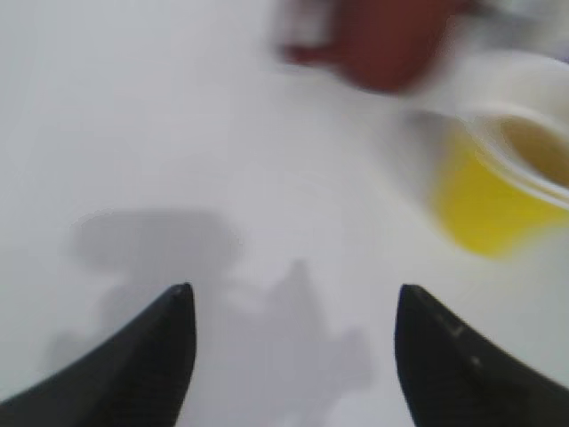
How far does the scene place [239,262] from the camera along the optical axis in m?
0.226

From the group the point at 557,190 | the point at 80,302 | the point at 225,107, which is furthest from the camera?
the point at 225,107

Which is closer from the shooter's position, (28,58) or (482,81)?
(482,81)

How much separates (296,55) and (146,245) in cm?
16.4

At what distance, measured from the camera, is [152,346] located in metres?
0.088

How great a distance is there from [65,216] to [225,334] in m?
0.106

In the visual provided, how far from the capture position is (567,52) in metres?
0.261

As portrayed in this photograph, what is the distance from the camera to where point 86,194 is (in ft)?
0.784

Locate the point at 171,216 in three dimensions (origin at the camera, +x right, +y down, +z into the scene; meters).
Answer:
(-0.061, 0.010, 0.236)

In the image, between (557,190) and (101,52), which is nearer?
(557,190)

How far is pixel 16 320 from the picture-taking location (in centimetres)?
20.6

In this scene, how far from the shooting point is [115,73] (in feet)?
0.926

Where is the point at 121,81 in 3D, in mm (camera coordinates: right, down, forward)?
(-104, -75, 280)

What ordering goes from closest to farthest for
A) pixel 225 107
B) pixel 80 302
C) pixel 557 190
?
pixel 557 190 < pixel 80 302 < pixel 225 107

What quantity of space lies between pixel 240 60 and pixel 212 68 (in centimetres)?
2.0

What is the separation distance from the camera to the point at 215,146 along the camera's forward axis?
260 mm

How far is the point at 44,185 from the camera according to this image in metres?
0.240

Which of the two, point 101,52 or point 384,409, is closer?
point 384,409

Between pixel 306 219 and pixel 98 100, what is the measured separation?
0.149 meters

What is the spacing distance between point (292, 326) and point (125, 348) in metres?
0.137

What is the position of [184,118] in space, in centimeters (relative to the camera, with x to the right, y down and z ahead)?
(-6.1, -4.9, 26.9)

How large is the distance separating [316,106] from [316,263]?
107mm

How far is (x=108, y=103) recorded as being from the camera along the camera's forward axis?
0.887 ft
